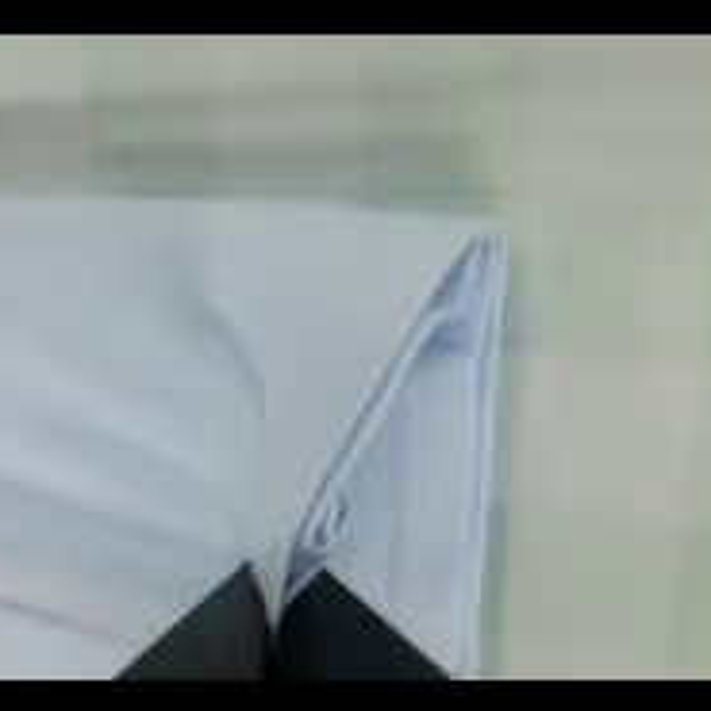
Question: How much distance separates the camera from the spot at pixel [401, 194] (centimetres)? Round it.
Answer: About 22cm.

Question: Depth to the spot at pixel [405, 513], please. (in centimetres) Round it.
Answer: 23cm from the camera.

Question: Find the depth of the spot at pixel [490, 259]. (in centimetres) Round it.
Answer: The spot at pixel [490, 259] sits about 21cm away.

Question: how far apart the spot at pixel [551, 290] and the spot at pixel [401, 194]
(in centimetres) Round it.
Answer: It's about 4cm.

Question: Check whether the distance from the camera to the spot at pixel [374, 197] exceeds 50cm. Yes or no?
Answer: No.

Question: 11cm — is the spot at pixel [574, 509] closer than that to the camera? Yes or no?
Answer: No.

